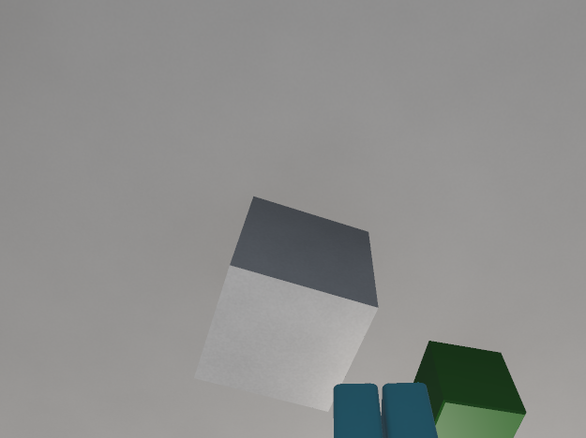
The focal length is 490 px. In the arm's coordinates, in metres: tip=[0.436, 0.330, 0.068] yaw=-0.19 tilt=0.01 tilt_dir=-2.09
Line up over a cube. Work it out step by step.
Cube: pixel (291, 307)
Spot straight below the gripper: (365, 274)
Offset right in the picture: about -0.022 m
Offset up in the picture: about 0.017 m (measured in the arm's xy plane; from this camera angle, the point appears below the landing spot)
Picture right, in the arm's axes = (cos(yaw), sin(yaw)) = (cos(-0.19), sin(-0.19)) = (0.982, -0.189)
Picture up, in the arm's axes = (-sin(yaw), cos(yaw)) = (0.189, 0.982)
Move = offset right * picture right + offset up * picture up = -0.022 * (0.982, -0.189) + 0.017 * (0.189, 0.982) = (-0.018, 0.021) m
Target = tip + move = (0.436, 0.330) + (-0.018, 0.021) = (0.418, 0.351) m
Length of the move = sqrt((-0.018)^2 + 0.021^2) = 0.028 m
Already lined up (within 0.02 m)? 0.028 >= 0.02, so no
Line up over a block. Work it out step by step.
Block: pixel (470, 392)
Spot straight below the gripper: (365, 274)
Offset right in the picture: about 0.034 m
Offset up in the picture: about -0.031 m
Picture right, in the arm's axes = (cos(yaw), sin(yaw)) = (cos(-0.19), sin(-0.19)) = (0.982, -0.189)
Picture up, in the arm's axes = (-sin(yaw), cos(yaw)) = (0.189, 0.982)
Move = offset right * picture right + offset up * picture up = 0.034 * (0.982, -0.189) + (-0.031) * (0.189, 0.982) = (0.028, -0.037) m
Target = tip + move = (0.436, 0.330) + (0.028, -0.037) = (0.464, 0.293) m
Length of the move = sqrt(0.028^2 + (-0.037)^2) = 0.046 m
Already lined up (within 0.02 m)? 0.046 >= 0.02, so no
